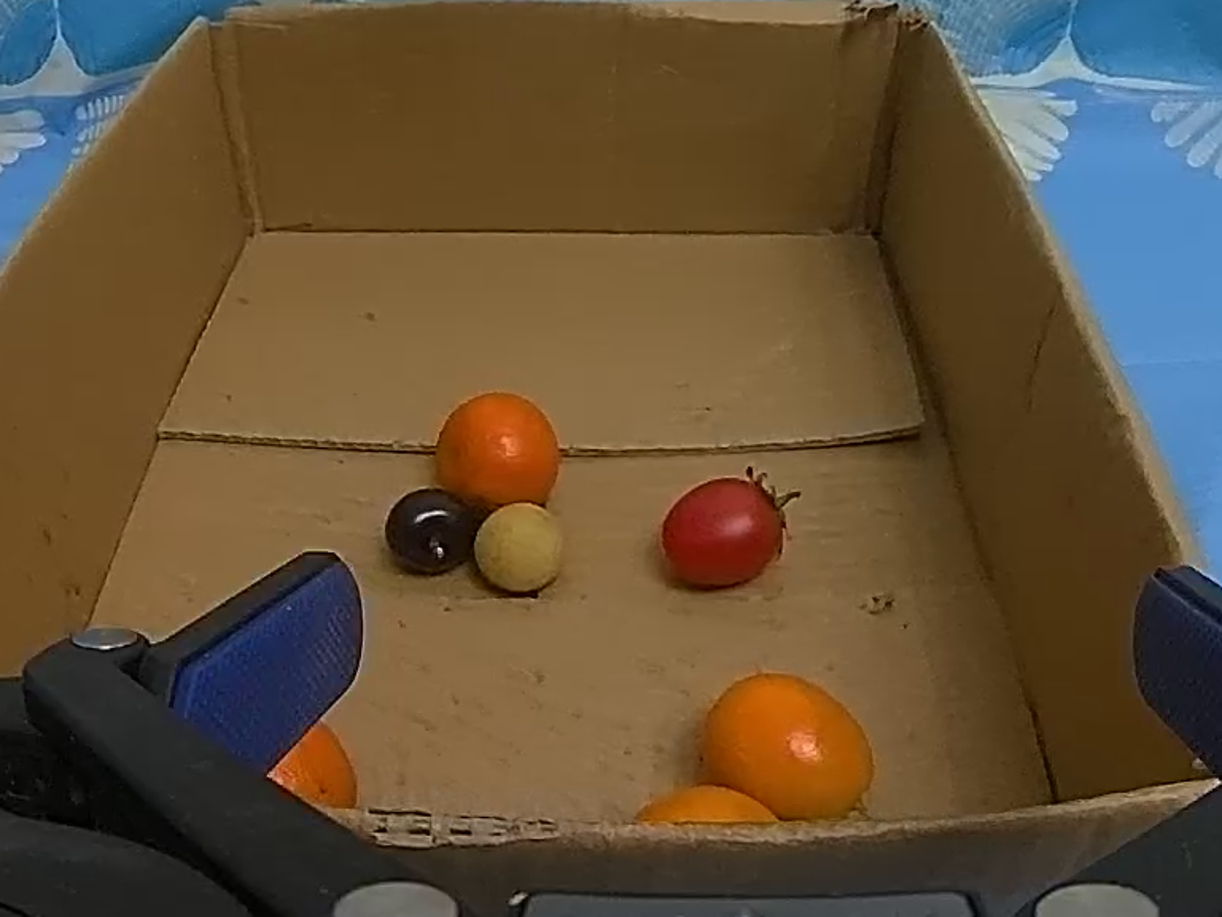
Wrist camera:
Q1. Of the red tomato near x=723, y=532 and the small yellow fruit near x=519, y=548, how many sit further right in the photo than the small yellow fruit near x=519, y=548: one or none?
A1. One

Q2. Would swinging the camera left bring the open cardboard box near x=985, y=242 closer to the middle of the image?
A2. No

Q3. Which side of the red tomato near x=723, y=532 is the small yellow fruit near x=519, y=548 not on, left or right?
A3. Right

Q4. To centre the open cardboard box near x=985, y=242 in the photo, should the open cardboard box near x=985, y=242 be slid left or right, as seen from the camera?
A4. Left

